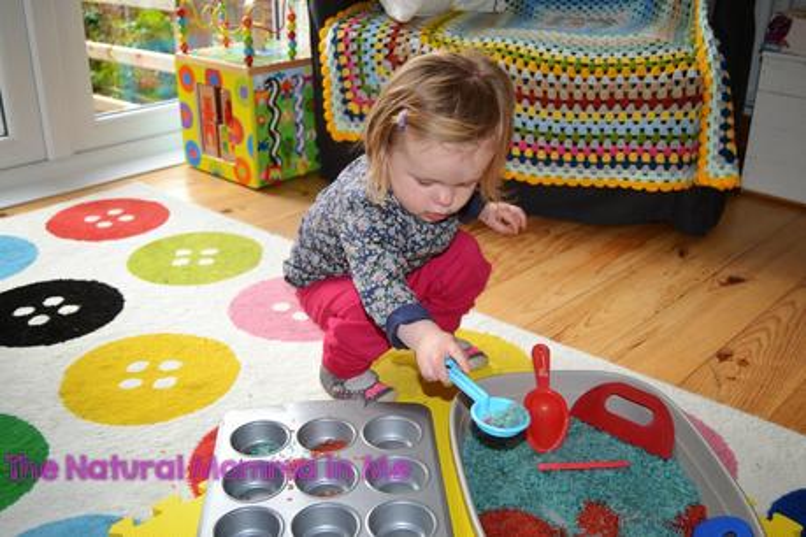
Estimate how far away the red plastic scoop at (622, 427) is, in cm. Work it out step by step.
Endpoints: (576, 400), (674, 444)
Physical size: about 12.6 cm
Size in the image = sqrt((674 - 576)^2 + (444 - 400)^2) = 107 px
Focal length: about 800 px
Distance from the camera = focal length * physical size / size in the image = 800 * 12.6 / 107 = 94.2 cm
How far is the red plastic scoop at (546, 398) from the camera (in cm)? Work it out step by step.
Endpoints: (539, 343), (546, 452)
Physical size: about 12.5 cm
Size in the image = sqrt((546 - 539)^2 + (452 - 343)^2) = 109 px
Distance from the camera = focal length * physical size / size in the image = 800 * 12.5 / 109 = 91.7 cm
